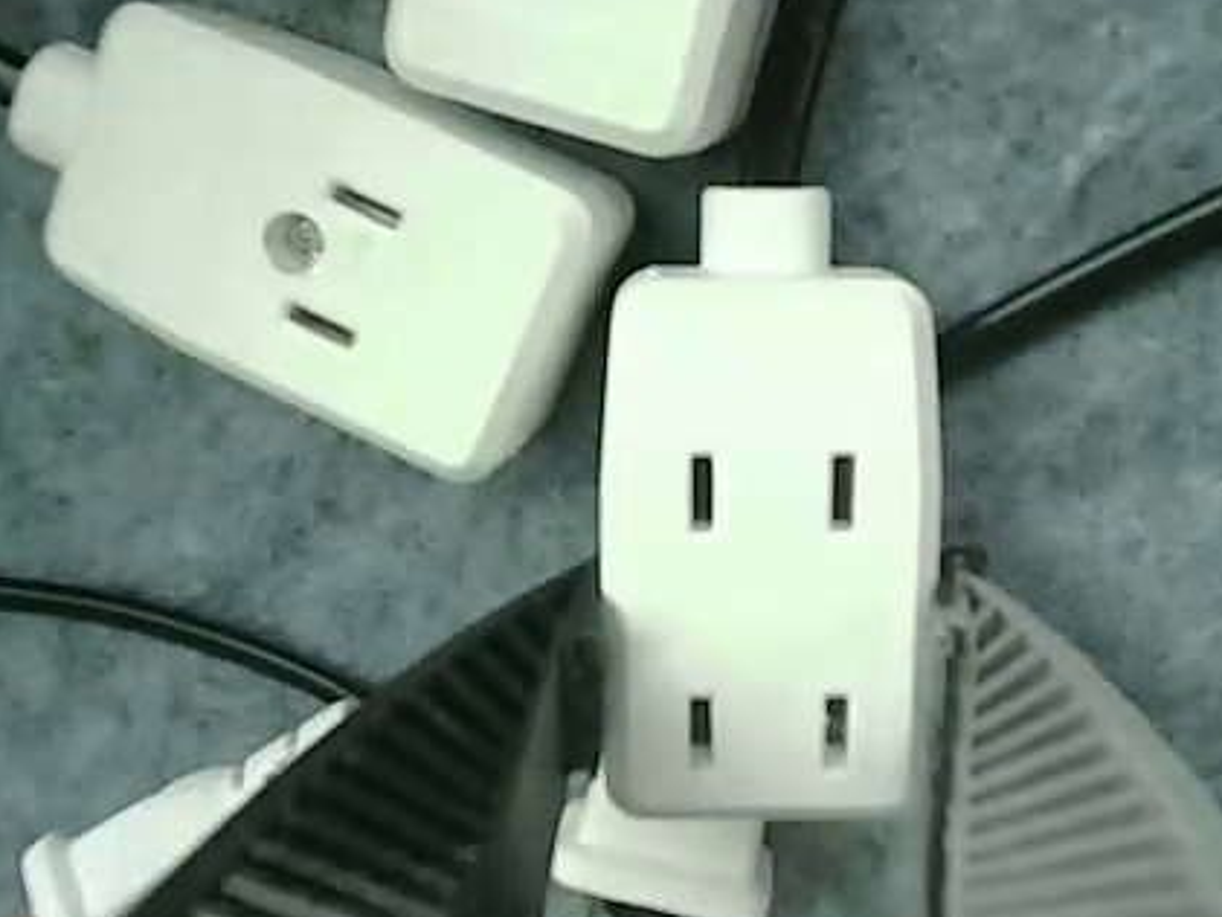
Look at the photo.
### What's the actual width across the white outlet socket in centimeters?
2.8

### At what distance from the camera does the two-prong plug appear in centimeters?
12.4

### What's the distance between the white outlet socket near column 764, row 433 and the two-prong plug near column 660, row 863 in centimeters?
4.5

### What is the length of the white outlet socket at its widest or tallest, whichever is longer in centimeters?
5.4

